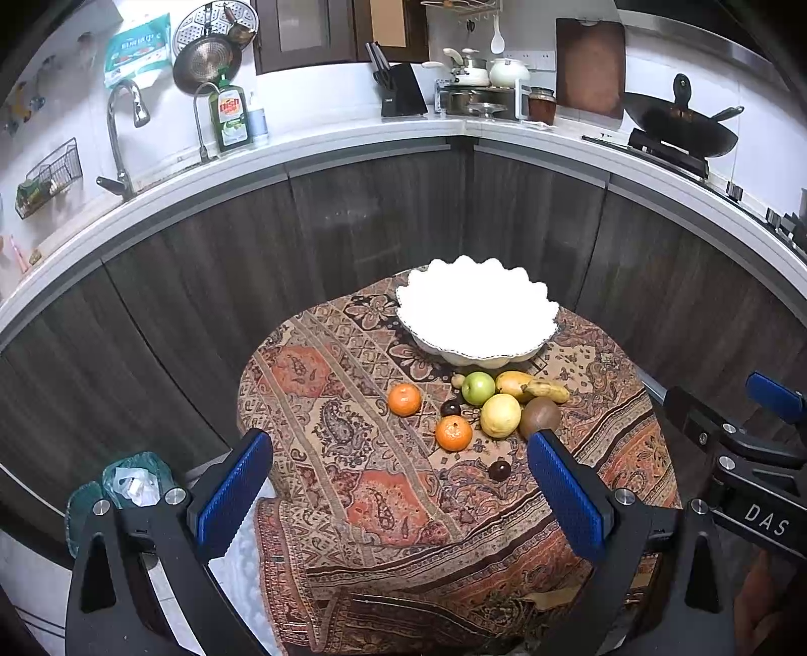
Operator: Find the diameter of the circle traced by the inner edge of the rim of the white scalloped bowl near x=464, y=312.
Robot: 10.5 inches.
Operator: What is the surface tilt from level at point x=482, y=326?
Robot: 2°.
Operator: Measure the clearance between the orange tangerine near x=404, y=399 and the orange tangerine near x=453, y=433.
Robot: 1.7 inches.
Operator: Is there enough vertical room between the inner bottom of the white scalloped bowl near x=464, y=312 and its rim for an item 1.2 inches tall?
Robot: Yes.
